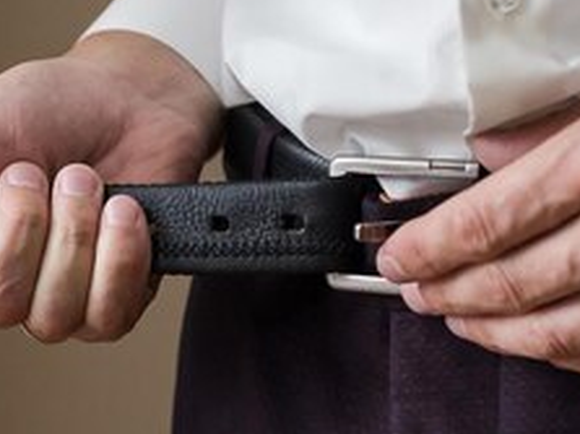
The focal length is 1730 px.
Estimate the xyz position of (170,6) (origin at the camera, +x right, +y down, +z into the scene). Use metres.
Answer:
(-0.06, -0.10, 0.84)

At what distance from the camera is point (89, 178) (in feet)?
2.20

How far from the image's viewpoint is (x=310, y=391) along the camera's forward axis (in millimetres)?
729

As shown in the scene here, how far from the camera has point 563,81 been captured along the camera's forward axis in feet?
2.04

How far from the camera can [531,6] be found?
621mm

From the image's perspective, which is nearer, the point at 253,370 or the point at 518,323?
the point at 518,323

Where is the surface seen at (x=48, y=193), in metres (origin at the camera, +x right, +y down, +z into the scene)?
(-0.10, -0.01, 0.68)

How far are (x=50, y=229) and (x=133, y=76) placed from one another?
14 centimetres

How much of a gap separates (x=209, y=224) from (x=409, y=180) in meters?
0.08

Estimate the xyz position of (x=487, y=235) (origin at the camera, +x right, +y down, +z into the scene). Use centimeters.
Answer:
(7, 1, 59)

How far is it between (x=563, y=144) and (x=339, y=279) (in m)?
0.12

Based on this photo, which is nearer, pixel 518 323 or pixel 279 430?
pixel 518 323

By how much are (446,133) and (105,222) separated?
14 centimetres

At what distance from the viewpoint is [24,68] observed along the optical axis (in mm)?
754

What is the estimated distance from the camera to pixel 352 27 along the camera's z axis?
0.71m

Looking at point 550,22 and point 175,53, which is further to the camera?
point 175,53

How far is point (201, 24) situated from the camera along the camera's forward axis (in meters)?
0.84

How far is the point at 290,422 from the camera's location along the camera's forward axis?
0.74 m

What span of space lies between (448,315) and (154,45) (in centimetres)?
25

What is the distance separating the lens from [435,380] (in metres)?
0.67

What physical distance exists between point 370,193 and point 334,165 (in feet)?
0.06
